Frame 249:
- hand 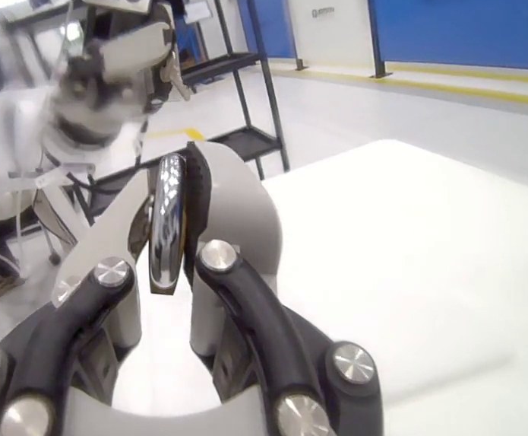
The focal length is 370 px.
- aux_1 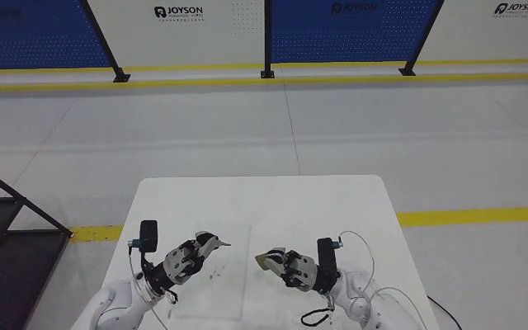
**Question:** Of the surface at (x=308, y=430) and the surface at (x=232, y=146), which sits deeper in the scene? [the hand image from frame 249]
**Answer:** I think the surface at (x=232, y=146).

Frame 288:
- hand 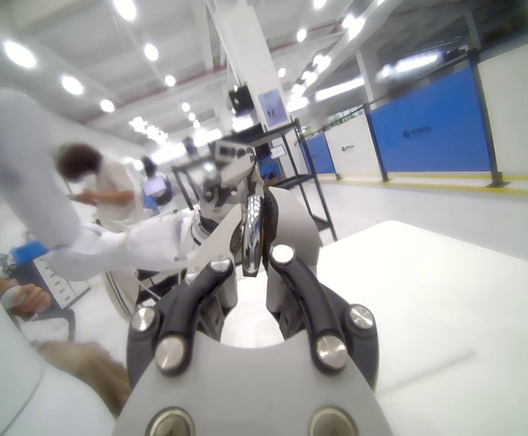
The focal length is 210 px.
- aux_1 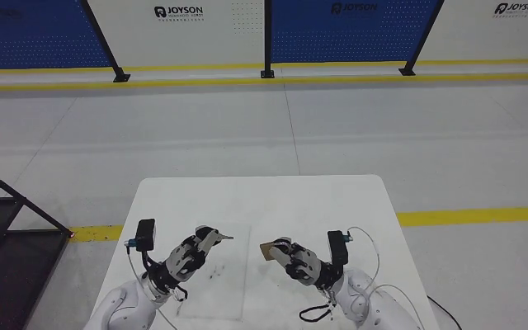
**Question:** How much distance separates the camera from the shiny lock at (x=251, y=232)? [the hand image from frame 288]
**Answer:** Close to 0.12 m.

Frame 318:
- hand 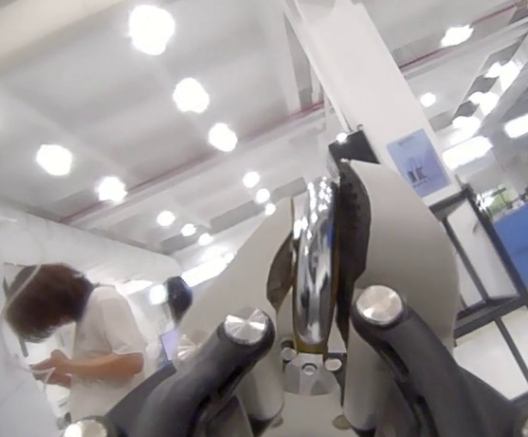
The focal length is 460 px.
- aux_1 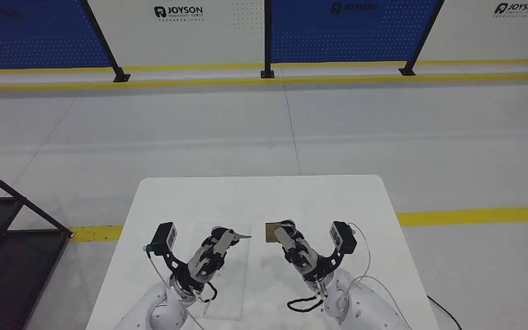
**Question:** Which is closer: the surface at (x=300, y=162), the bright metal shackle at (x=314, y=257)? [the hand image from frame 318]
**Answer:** The closer one is the bright metal shackle at (x=314, y=257).

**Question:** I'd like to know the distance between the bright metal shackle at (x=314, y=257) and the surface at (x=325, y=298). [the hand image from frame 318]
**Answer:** Looks like 0.01 m.

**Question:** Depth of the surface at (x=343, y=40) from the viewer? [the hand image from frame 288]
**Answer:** Looks like 5.49 m.

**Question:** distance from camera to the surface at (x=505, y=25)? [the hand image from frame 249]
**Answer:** Depth: 2.23 m.

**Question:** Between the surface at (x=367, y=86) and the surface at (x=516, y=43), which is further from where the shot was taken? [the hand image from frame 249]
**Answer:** The farther one is the surface at (x=367, y=86).

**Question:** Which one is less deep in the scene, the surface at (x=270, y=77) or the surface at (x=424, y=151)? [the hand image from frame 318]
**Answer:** It looks like the surface at (x=424, y=151) is nearer.

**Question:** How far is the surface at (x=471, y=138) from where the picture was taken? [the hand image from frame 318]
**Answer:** Close to 6.91 m.

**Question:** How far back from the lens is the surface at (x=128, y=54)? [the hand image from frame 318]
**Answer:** 4.82 m, roughly.

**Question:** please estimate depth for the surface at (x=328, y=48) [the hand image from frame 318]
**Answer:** Maybe 4.16 m.

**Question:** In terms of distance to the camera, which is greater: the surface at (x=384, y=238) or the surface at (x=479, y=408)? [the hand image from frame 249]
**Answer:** The surface at (x=384, y=238) is the more distant one.

